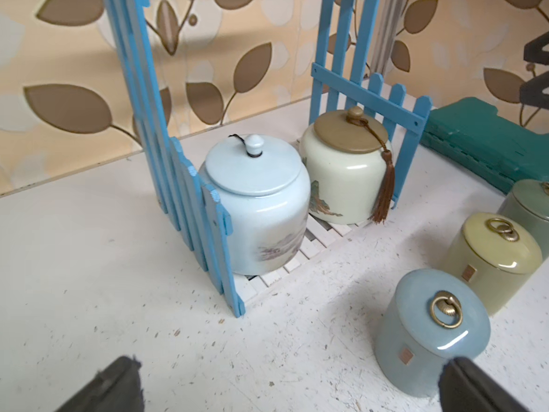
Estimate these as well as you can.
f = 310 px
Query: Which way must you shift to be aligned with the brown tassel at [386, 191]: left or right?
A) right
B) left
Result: A
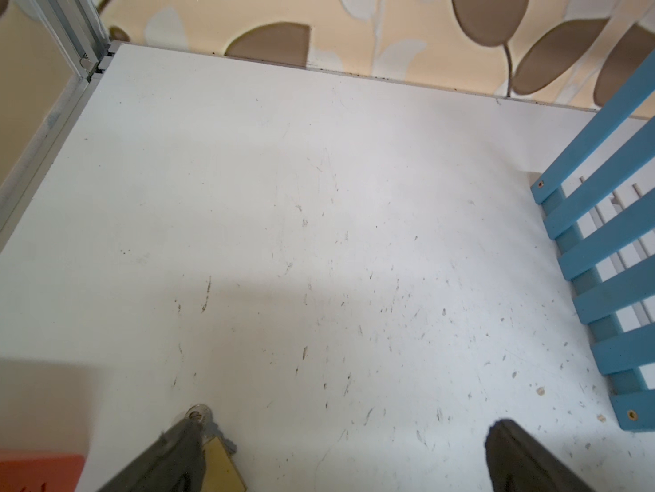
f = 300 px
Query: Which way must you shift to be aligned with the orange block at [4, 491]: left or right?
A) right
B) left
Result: B
